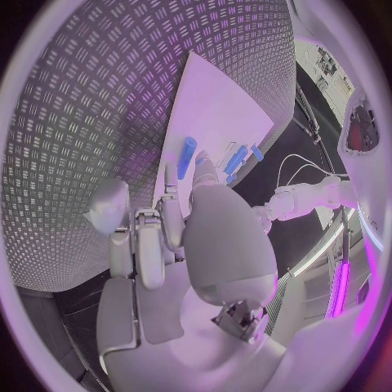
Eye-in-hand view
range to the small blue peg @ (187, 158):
12.5 cm
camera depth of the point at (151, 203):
19.3 cm
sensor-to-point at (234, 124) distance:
16.1 cm
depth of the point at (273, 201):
35.5 cm
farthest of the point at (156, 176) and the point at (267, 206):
The point at (267, 206)
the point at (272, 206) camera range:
36.0 cm
